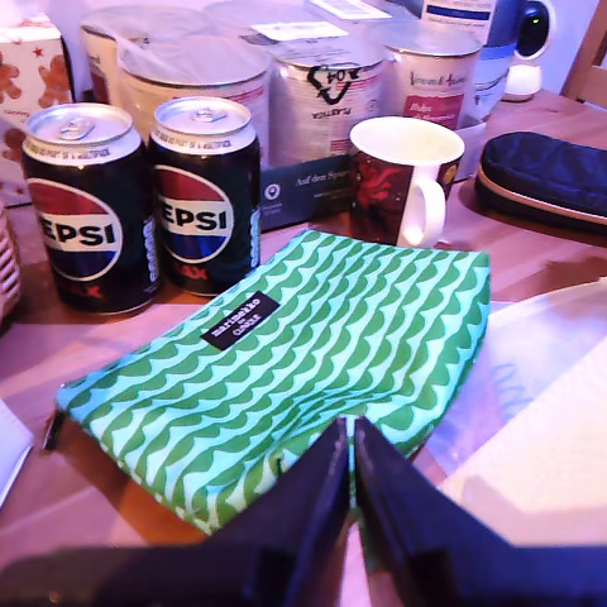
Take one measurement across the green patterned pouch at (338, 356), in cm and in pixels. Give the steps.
Real size: about 22.1 cm
Edge pixels: (138, 483), (488, 261)
Apparent size = sqrt((488 - 138)^2 + (483 - 261)^2) = 414 px
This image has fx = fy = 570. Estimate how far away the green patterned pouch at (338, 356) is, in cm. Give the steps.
Depth = focal length * real size / apparent size = 570 * 22.1 / 414 = 30.4 cm
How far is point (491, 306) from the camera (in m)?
0.39
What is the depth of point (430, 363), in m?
0.28
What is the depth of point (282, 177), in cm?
42.8
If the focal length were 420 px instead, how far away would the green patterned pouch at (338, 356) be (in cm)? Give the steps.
Depth = focal length * real size / apparent size = 420 * 22.1 / 414 = 22.4 cm
